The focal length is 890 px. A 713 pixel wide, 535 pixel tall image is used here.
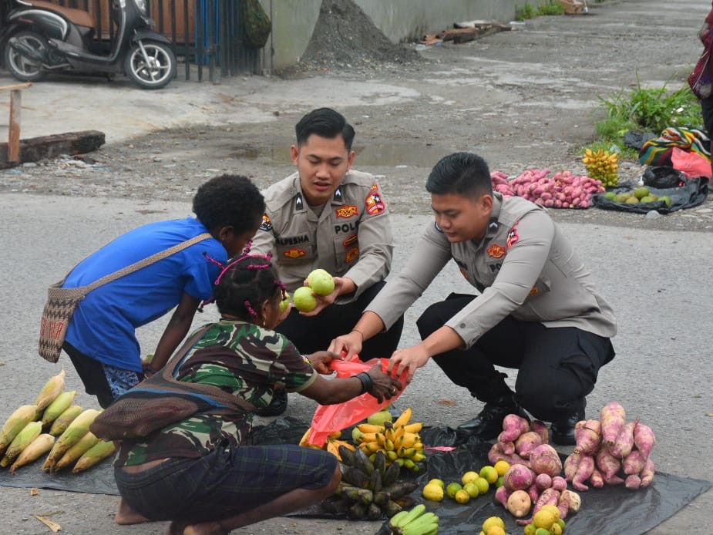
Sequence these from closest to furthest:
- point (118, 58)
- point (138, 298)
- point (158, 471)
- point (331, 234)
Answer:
point (158, 471) → point (138, 298) → point (331, 234) → point (118, 58)

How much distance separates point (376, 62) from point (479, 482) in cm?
1574

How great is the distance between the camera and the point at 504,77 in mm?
17235

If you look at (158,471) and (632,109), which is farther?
(632,109)

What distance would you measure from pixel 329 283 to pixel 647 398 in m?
1.77

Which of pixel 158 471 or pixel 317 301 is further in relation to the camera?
pixel 317 301

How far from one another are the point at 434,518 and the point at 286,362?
2.66ft

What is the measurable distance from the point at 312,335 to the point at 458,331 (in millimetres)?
1125

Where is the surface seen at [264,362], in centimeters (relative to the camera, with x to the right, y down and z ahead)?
(-31, 32, 305)

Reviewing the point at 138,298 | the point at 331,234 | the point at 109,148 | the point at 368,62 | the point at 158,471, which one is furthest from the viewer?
the point at 368,62

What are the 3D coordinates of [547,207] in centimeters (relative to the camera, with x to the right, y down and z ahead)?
(181, -56, 846)

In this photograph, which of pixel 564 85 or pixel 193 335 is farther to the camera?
pixel 564 85

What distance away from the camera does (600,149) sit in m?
10.1

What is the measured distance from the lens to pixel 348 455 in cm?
354

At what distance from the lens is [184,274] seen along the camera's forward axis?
3.71 meters

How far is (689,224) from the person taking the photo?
786cm

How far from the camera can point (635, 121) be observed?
11270 millimetres

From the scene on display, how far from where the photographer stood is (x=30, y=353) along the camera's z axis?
16.7ft

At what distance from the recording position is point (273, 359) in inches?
120

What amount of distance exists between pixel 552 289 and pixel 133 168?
6946mm

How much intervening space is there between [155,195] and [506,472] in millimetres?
6044

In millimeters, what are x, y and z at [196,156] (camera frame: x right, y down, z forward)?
(-1914, -1336, 10716)

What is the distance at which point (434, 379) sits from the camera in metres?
4.92
